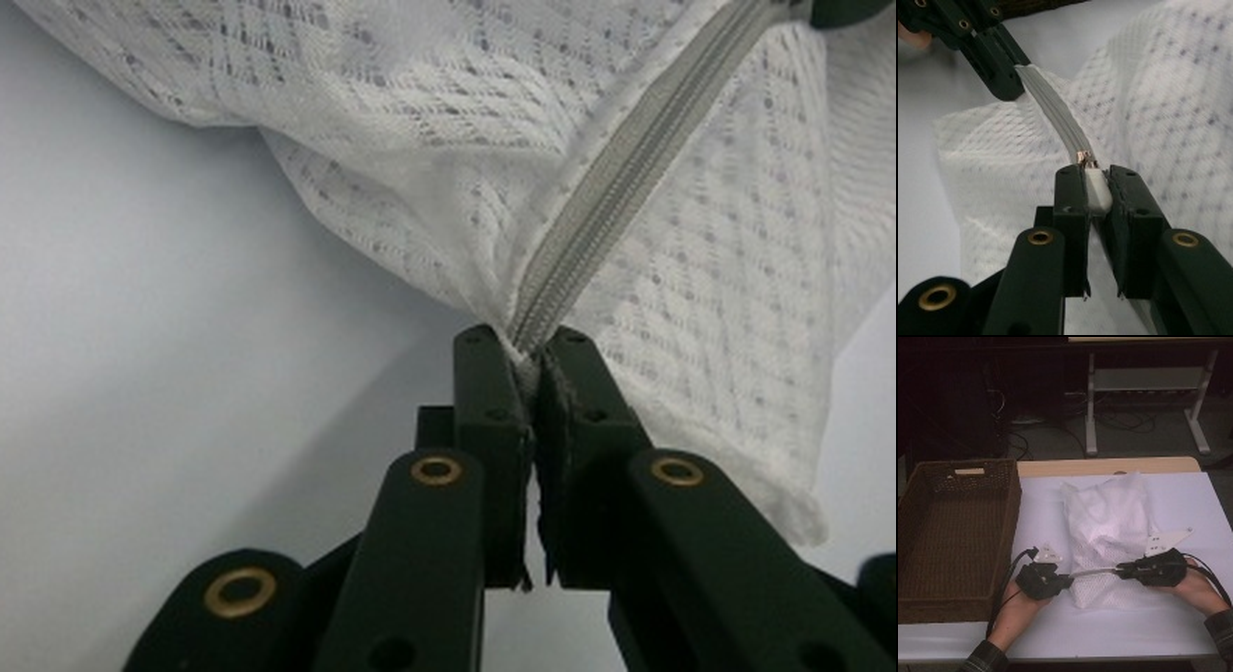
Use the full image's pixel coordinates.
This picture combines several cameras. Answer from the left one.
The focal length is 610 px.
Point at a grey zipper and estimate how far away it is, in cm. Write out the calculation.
Location: (629, 155)
Opposite edges: (610, 140), (660, 177)
Size in the image = sqrt((660 - 610)^2 + (177 - 140)^2) = 62 px
Physical size: about 1.1 cm
Depth = focal length * physical size / size in the image = 610 * 1.1 / 62 = 10.8 cm
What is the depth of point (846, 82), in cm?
19.8
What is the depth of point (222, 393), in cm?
12.8
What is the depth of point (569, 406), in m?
0.080
